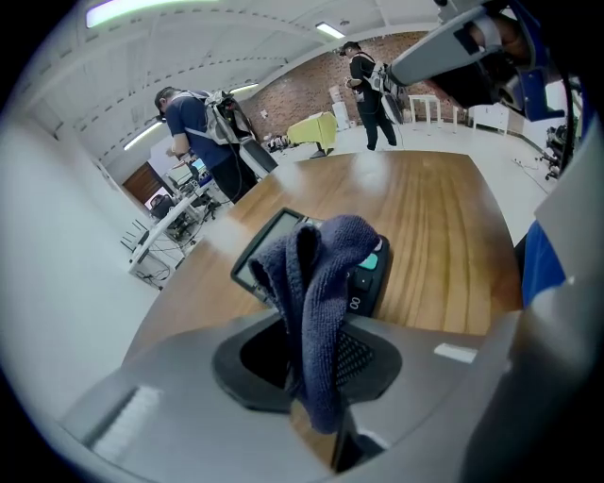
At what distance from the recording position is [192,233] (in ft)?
8.567

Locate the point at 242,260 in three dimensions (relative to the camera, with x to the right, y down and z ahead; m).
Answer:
(-0.075, 0.027, 0.169)

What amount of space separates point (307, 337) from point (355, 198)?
223 mm

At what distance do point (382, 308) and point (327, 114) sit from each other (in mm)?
3070

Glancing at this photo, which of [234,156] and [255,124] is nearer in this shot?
[234,156]

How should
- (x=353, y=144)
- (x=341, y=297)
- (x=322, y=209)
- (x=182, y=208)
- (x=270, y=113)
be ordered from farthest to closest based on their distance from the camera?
(x=270, y=113) → (x=353, y=144) → (x=182, y=208) → (x=322, y=209) → (x=341, y=297)

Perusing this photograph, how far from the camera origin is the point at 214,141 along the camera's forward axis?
2.481ft

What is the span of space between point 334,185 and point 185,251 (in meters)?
2.957

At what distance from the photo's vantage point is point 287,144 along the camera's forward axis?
430.2 cm

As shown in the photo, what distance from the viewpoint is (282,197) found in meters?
0.334

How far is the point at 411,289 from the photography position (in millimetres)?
117

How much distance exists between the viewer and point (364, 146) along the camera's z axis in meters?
2.388

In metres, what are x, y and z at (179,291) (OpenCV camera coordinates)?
(-0.286, 0.124, 0.262)

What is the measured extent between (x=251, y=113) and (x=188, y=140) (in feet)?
20.047

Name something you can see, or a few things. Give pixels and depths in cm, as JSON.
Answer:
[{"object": "dark blue cloth", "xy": [321, 283], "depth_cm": 8.1}]

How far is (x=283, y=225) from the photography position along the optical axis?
19.3 centimetres

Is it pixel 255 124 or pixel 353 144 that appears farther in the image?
pixel 255 124

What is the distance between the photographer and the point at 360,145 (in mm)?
2466
